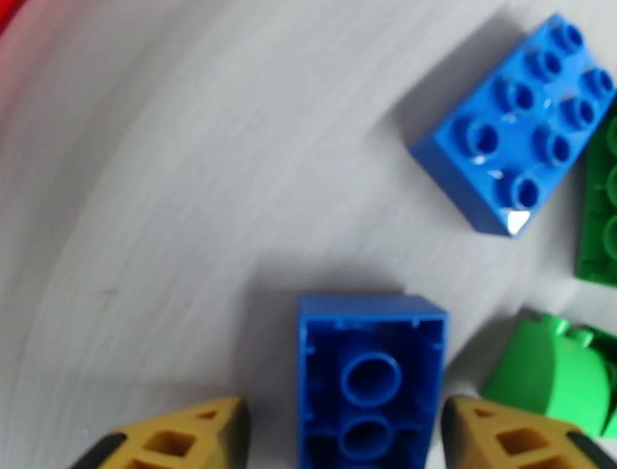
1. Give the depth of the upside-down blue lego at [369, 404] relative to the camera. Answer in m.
0.076 m
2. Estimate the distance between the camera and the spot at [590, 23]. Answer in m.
0.092 m
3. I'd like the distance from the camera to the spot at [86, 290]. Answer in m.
0.090 m
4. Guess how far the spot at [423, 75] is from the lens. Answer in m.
0.091 m
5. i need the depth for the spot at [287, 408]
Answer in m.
0.095 m
